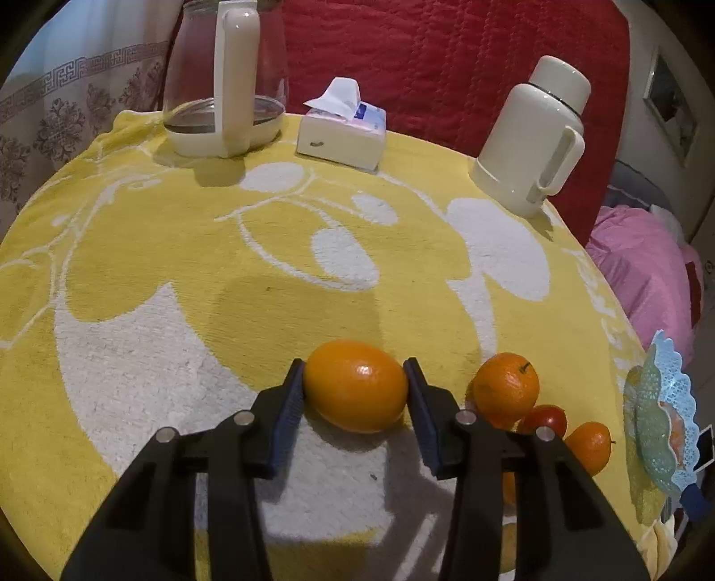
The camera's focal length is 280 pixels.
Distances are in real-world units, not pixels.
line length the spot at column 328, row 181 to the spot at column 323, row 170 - 2.4 centimetres
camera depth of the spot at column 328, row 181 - 24.3 centimetres
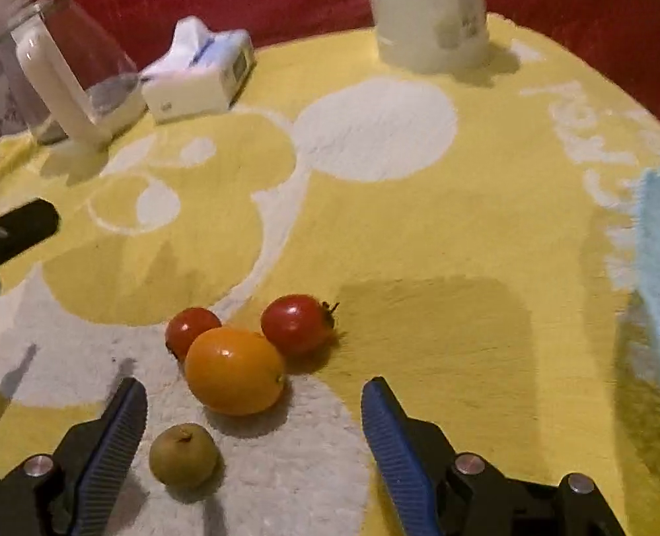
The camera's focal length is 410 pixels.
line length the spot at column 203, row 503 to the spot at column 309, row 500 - 4.5 centimetres
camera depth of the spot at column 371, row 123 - 30.9 centimetres
